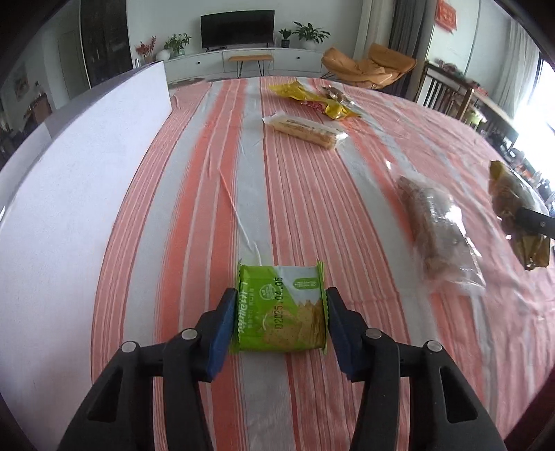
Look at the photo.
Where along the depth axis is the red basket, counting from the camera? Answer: No red basket in view.
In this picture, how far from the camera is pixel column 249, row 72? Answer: ~190.3cm.
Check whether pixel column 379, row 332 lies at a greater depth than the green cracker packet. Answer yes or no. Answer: No.
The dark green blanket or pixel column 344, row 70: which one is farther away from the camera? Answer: No dark green blanket visible.
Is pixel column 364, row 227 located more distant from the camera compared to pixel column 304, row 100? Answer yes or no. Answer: No.
